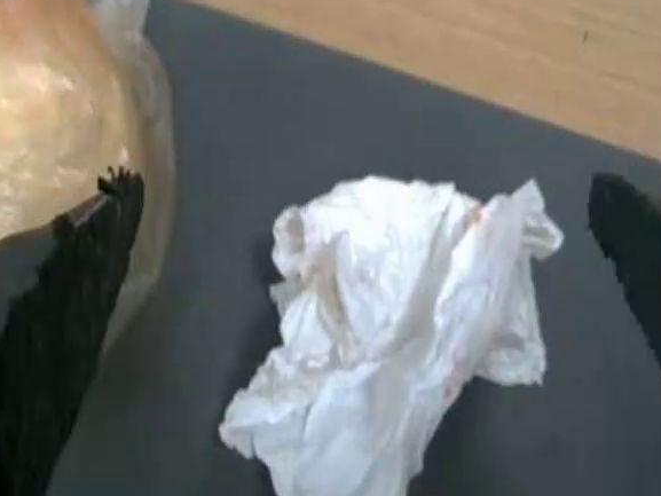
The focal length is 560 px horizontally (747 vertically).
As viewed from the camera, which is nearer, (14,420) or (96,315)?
(14,420)

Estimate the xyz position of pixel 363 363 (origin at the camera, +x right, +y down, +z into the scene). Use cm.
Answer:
(0.8, 2.0, 13.1)

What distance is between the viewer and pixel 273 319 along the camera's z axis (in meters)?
0.158

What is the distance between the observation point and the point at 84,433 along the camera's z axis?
5.49 inches

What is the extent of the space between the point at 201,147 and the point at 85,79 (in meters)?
0.053

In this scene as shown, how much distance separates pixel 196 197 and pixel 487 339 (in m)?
0.091

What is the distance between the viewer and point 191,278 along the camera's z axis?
0.160m

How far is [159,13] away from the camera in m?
0.207

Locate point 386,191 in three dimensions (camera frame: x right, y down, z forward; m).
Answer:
(0.015, -0.011, 0.145)

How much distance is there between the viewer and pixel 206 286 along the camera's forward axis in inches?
6.29

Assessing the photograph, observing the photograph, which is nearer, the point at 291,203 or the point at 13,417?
the point at 13,417

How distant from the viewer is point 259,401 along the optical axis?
0.131 meters

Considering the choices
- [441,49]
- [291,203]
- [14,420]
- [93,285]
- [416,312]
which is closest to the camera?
[14,420]

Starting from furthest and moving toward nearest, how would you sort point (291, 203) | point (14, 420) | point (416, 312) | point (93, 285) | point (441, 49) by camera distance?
point (441, 49)
point (291, 203)
point (416, 312)
point (93, 285)
point (14, 420)

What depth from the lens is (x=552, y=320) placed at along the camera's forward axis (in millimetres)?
168

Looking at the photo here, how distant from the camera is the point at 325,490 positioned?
0.128 m

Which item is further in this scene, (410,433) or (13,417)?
(410,433)

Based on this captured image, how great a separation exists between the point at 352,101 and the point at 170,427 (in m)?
0.103

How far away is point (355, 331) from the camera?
13.1cm

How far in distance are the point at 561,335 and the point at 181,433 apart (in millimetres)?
109

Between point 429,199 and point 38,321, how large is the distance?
94 millimetres

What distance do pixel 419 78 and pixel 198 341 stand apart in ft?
0.364

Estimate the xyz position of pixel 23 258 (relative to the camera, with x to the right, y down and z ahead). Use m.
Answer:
(-0.050, 0.001, 0.091)
